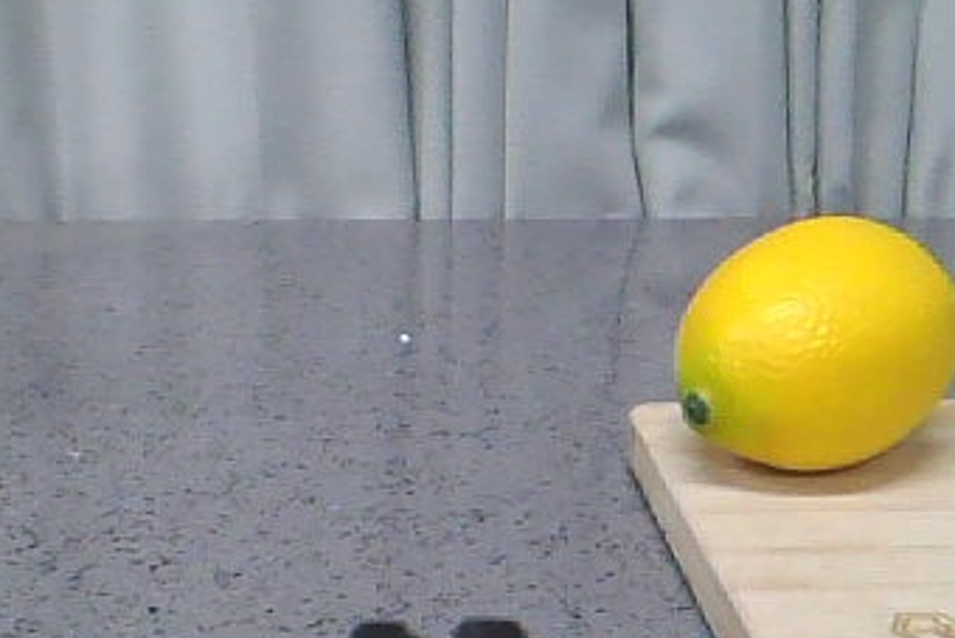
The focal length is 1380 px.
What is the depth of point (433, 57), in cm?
72.4
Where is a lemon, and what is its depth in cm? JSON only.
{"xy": [821, 341], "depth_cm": 35.5}
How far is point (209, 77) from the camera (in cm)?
71.3
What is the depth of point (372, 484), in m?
0.417
